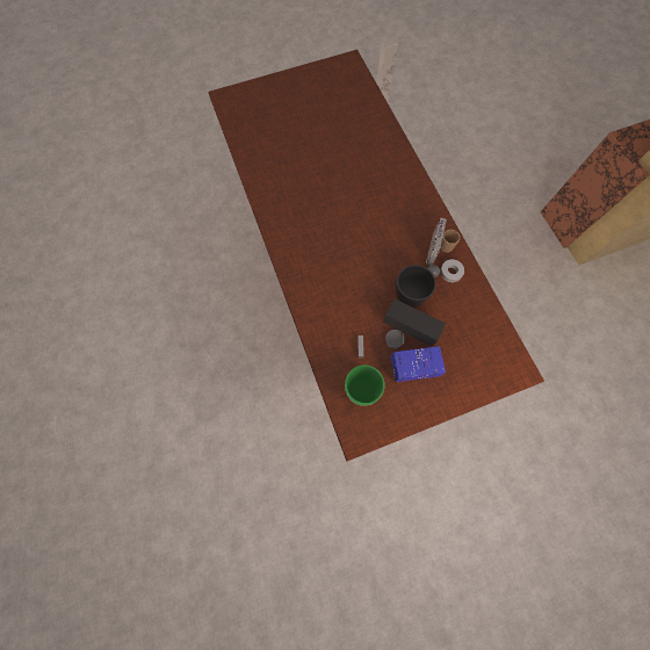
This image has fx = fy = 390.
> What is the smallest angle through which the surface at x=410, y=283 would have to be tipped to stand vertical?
89 degrees
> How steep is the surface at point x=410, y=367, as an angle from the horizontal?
0 degrees
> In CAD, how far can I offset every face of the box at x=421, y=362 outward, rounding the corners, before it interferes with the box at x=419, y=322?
15 mm
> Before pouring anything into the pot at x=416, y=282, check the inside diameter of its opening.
106 mm
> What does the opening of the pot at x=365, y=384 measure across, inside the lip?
96 mm
